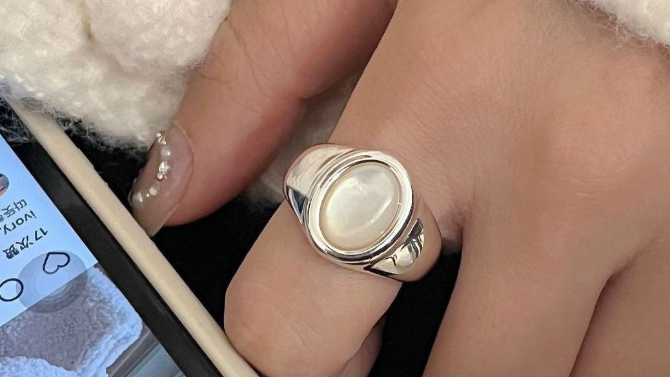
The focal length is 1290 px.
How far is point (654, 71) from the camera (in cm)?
15.8
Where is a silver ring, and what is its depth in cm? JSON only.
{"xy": [361, 212], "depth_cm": 15.8}
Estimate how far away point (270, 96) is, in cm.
17.4
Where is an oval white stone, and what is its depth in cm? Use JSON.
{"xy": [359, 206], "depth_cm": 15.9}
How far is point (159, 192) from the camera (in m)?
0.178
